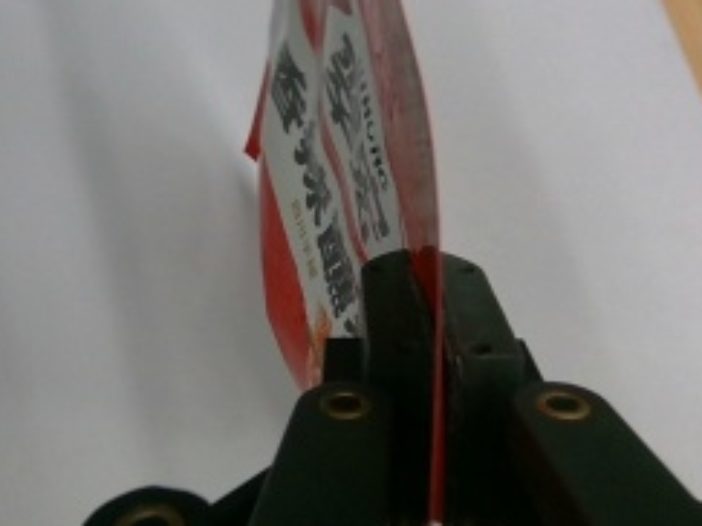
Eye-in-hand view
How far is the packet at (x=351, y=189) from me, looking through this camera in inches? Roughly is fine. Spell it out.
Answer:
five inches
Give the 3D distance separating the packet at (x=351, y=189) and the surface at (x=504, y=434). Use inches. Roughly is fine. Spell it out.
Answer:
three inches
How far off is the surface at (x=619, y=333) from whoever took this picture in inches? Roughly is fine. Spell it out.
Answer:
thirteen inches
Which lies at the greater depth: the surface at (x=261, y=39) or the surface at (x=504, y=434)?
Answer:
the surface at (x=261, y=39)
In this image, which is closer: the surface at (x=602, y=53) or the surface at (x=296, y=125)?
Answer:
the surface at (x=296, y=125)
